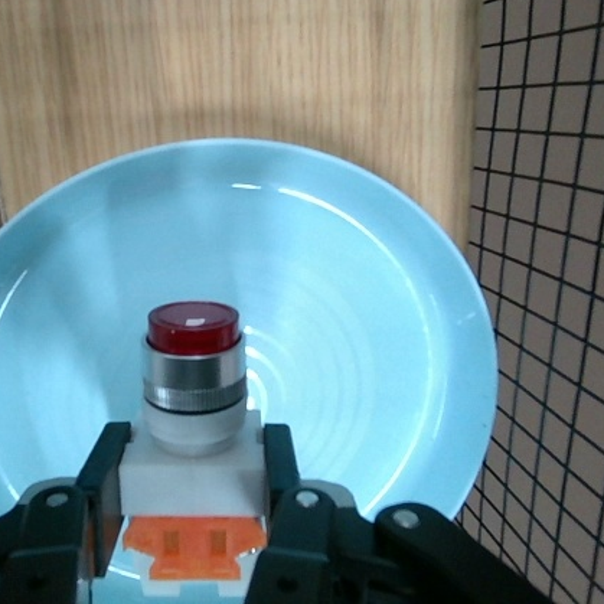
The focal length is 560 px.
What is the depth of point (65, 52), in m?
0.159
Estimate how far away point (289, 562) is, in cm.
9.0
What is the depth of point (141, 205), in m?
0.164
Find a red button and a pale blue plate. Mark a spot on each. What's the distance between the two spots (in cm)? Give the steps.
Red button: at (186, 329), depth: about 13.1 cm
Pale blue plate: at (359, 302), depth: about 18.6 cm
Offset across the image: about 5.3 cm
Depth offset = 18.6 - 13.1 = 5.5 cm
Distance = sqrt(offset across the image^2 + depth offset^2) = sqrt(5.3^2 + 5.5^2) = 7.6 cm
